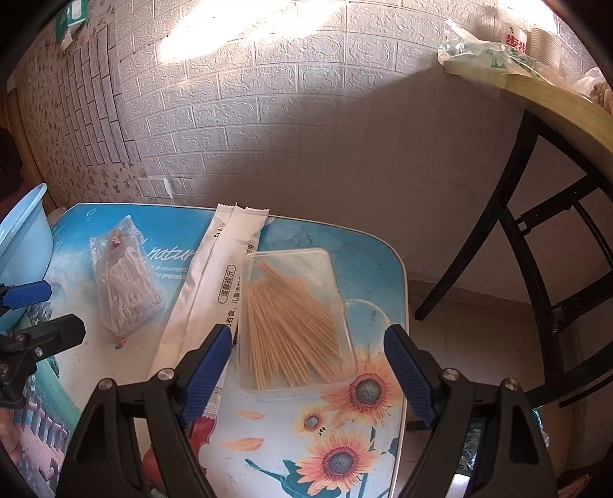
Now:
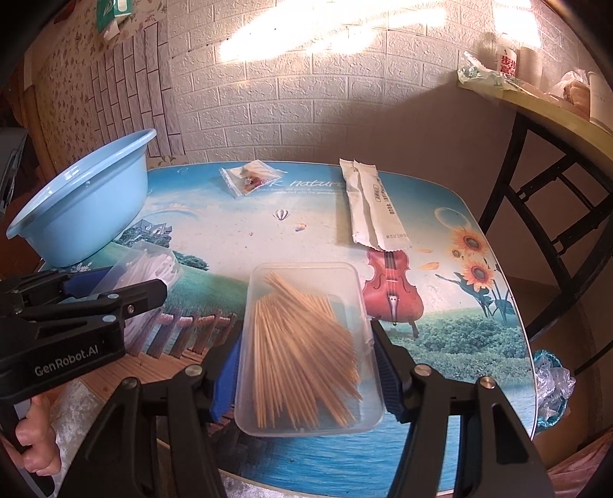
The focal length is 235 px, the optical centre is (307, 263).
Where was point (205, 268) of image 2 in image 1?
[58, 375]
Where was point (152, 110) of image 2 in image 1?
[108, 116]
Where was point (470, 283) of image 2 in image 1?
[307, 480]
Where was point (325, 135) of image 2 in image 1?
[274, 137]
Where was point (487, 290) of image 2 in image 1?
[336, 493]
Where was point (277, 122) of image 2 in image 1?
[221, 124]
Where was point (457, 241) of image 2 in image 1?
[333, 393]
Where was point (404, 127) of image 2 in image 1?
[371, 125]
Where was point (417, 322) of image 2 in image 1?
out of view
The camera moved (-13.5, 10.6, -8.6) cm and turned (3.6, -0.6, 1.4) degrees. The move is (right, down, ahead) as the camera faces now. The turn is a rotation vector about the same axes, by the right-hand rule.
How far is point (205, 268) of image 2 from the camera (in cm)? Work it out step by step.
In image 1: (58, 375)
Lens distortion: too large to triangulate
Depth by eye ≈ 17.5 cm
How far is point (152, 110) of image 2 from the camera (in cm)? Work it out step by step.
In image 1: (108, 116)
Lens distortion: too large to triangulate
Depth by eye ≈ 61.4 cm
